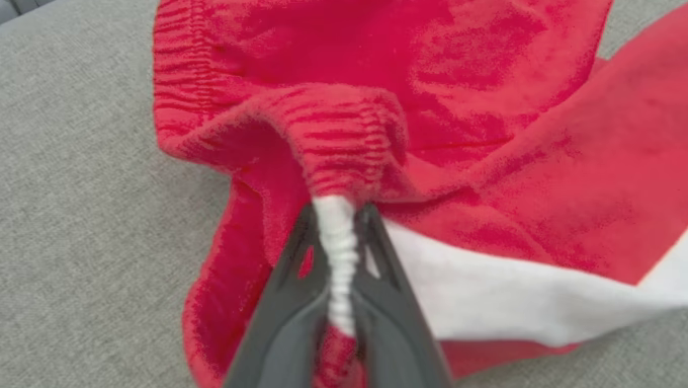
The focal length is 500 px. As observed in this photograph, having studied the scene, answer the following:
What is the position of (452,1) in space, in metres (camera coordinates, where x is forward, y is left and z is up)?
(0.150, -0.033, 0.059)

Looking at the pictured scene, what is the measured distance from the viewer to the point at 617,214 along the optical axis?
13.2 centimetres

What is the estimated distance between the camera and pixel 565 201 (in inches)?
5.16

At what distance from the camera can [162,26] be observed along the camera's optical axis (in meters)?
0.15

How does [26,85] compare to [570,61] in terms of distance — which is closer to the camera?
[570,61]

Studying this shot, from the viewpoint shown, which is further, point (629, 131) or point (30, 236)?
point (30, 236)

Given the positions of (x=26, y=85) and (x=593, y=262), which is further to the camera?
(x=26, y=85)

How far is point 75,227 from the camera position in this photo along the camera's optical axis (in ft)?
0.54

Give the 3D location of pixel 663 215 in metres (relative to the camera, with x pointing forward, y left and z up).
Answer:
(0.134, -0.086, -0.006)

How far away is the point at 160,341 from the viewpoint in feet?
0.47

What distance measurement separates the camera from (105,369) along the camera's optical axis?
13.9 cm

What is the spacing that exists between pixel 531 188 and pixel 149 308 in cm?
11.7

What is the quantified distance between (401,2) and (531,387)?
0.12 m

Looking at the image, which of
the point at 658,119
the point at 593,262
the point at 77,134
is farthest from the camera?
the point at 77,134

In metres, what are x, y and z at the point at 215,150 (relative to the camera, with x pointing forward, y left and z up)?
(0.126, 0.033, 0.011)

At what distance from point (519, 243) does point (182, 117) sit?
0.334ft

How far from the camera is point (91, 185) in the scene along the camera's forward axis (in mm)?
176

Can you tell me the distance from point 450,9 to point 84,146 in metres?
0.14

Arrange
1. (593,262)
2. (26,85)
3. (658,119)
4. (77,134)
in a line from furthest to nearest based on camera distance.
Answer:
(26,85) → (77,134) → (658,119) → (593,262)

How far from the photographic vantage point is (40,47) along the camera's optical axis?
23.3 centimetres

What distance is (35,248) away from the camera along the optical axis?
0.16m
